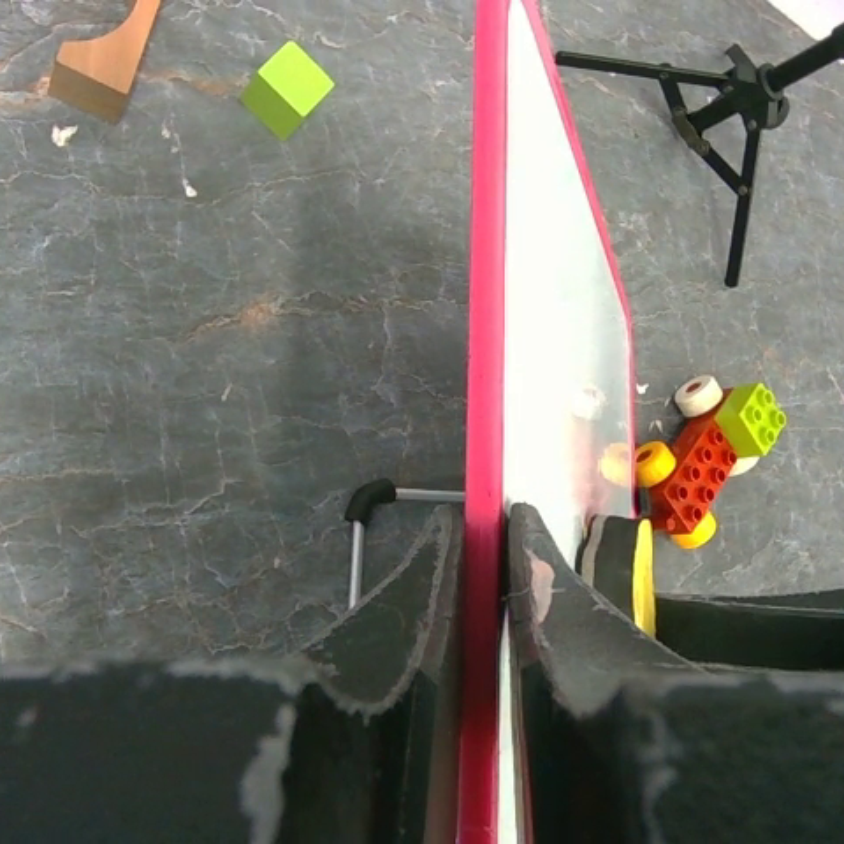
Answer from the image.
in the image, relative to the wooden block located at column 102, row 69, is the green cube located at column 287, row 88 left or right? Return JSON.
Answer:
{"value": "right"}
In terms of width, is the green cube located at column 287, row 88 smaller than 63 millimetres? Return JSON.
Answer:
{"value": true}
